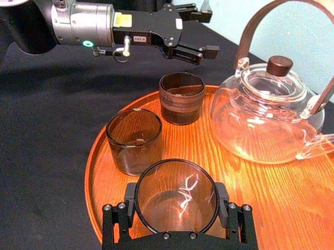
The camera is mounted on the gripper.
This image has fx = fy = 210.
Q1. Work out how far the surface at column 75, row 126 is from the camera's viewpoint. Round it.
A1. 33 cm.

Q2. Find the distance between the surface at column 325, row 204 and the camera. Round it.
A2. I'd say 23 cm.

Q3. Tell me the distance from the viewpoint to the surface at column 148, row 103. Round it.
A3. Roughly 37 cm.

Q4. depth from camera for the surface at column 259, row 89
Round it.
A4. The depth is 25 cm.

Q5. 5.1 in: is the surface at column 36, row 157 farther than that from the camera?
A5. yes

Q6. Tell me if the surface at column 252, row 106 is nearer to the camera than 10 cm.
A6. no

